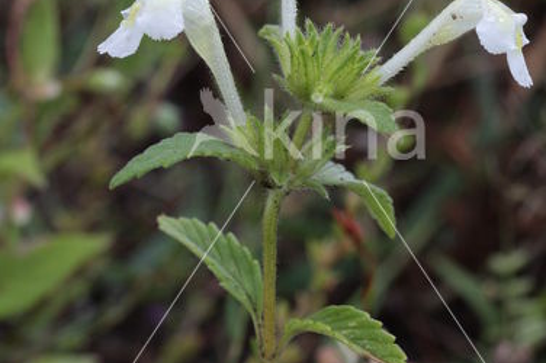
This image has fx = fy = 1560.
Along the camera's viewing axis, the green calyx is 22.4 cm out.
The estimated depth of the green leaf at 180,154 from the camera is 21.1 cm.
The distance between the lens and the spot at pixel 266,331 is 22.7 cm.
